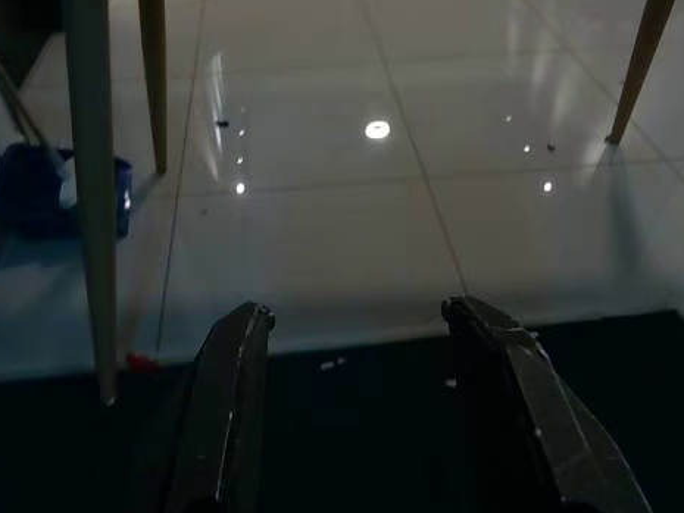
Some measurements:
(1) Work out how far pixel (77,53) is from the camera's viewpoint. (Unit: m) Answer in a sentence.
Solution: Pixel (77,53) sits about 0.637 m away.
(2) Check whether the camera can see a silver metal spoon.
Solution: No
